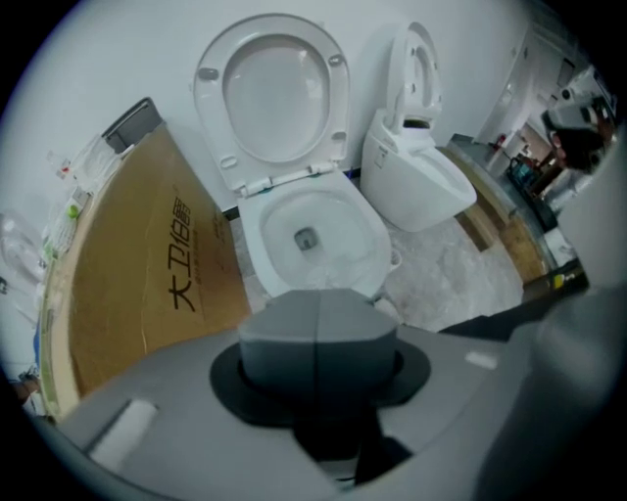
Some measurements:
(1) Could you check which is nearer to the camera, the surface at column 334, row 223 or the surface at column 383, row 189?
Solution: the surface at column 334, row 223
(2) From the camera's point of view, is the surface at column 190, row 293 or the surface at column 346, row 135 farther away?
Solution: the surface at column 346, row 135
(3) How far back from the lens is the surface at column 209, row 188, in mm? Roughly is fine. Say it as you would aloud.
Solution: six hundred eight millimetres
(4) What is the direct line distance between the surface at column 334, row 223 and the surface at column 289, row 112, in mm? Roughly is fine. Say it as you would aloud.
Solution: three hundred sixty-six millimetres
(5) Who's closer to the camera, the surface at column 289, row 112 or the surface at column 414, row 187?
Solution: the surface at column 289, row 112
